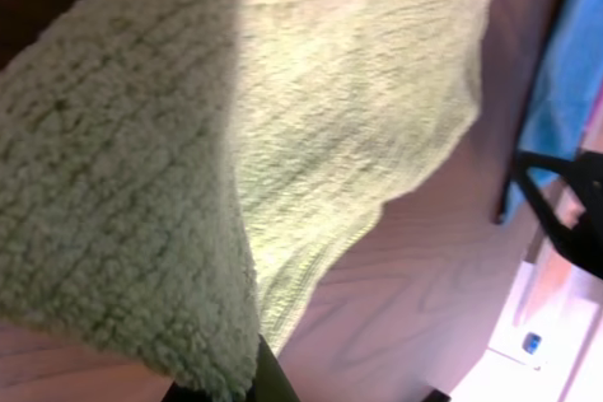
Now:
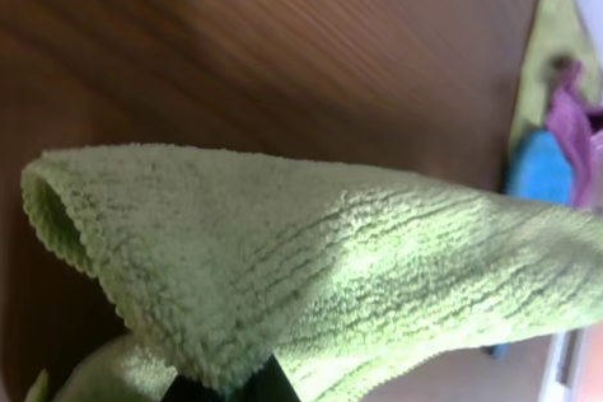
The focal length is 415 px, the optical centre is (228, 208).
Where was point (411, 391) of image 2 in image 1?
[431, 257]
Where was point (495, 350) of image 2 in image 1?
[502, 221]
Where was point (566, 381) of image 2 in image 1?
[535, 259]
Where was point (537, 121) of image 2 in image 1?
out of view
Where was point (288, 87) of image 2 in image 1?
out of view
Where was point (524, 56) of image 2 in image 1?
out of view
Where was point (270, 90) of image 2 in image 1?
out of view
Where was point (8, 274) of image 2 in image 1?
out of view
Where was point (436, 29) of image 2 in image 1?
out of view
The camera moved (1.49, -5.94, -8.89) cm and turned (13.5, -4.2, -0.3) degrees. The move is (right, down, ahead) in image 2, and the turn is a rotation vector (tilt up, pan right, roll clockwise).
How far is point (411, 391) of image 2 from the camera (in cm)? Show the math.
Same point in image 1: (431, 257)
Lens distortion: small
Corrected for the turn = (431, 257) rotated by (-13.5, 4.2, 0.3) degrees = (484, 367)
Parallax in x = 484 - 411 = 73 px
Pixels from centre = 484 - 228 = 256 px
Depth = (focal length * move right - pixels from centre * move ahead) / parallax = (415 * 1.49 - 256 * (-8.89)) / 73 = (618.35 - (-2275.84)) / 73 = 2894.19 / 73 = 39.6 cm
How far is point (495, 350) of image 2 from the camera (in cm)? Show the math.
Same point in image 1: (502, 221)
Lens distortion: small
Corrected for the turn = (502, 221) rotated by (-13.5, 4.2, 0.3) degrees = (559, 327)
Parallax in x = 559 - 495 = 64 px
Pixels from centre = 559 - 228 = 331 px
Depth = (focal length * move right - pixels from centre * move ahead) / parallax = (415 * 1.49 - 331 * (-8.89)) / 64 = (618.35 - (-2942.59)) / 64 = 3560.94 / 64 = 55.6 cm
